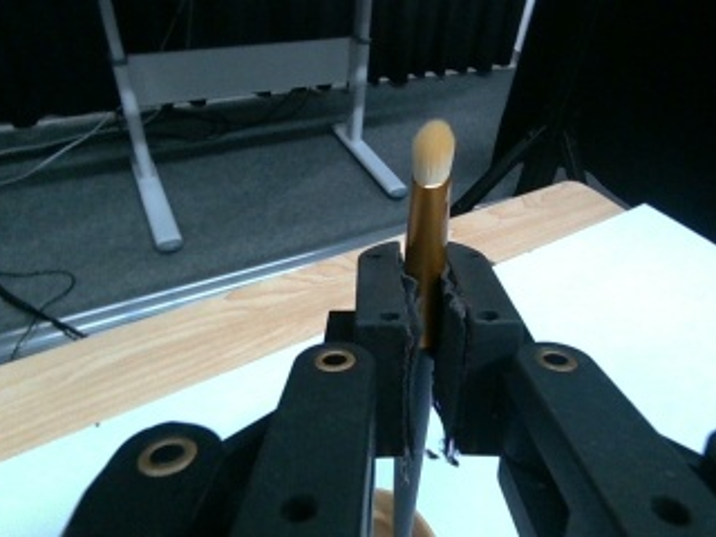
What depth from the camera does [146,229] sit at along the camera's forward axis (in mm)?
1464

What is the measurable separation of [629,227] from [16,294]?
4.524 ft

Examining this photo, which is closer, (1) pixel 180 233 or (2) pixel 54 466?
(2) pixel 54 466

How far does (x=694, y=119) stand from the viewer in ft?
3.429

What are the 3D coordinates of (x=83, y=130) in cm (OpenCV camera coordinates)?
(-103.8, -52.2, 186.2)

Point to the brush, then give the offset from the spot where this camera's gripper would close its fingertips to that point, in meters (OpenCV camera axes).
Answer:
[430,224], offset (0.002, -0.016, -0.017)

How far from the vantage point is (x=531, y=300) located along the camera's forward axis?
17.13 inches

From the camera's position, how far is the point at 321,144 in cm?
189.3

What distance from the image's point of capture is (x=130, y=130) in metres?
1.485

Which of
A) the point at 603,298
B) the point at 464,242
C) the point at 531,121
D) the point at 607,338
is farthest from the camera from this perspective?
the point at 531,121

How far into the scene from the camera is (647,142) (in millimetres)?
1177

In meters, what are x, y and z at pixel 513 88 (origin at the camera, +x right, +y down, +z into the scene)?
(0.459, -0.531, 1.416)

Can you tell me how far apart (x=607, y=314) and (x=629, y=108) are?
1.019m

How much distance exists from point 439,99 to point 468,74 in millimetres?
403

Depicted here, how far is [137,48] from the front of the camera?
5.366 ft

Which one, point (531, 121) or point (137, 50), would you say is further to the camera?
point (137, 50)

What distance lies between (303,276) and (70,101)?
186.4cm

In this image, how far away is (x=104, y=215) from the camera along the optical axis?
1498 millimetres
